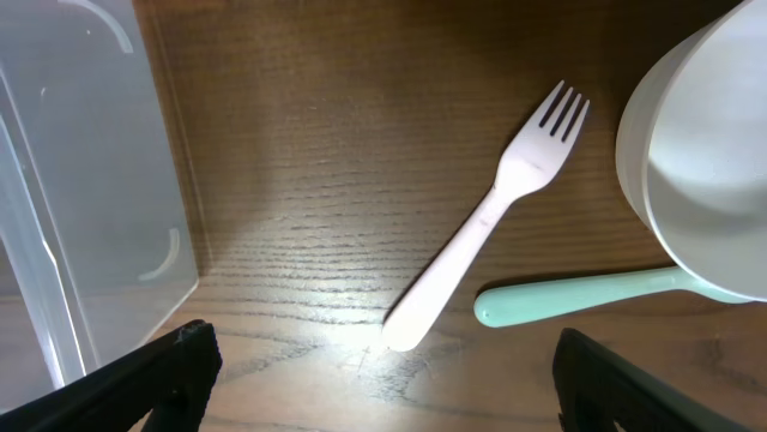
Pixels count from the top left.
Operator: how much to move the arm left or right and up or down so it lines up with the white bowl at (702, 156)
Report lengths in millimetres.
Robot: 151 mm right, 21 mm up
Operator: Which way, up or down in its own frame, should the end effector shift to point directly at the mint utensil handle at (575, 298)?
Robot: down
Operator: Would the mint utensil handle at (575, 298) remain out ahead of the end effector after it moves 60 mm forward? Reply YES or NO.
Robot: YES
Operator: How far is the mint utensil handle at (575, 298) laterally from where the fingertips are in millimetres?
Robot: 101 mm right
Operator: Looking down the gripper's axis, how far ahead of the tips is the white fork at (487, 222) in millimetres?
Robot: 105 mm
